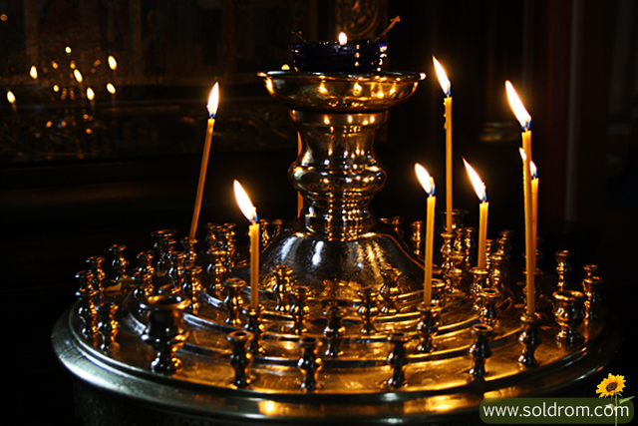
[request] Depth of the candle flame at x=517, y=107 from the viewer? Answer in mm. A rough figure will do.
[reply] 768 mm
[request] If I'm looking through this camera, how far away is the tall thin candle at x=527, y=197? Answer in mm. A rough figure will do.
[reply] 737 mm
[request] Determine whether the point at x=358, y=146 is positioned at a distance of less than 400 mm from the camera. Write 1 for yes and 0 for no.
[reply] 0
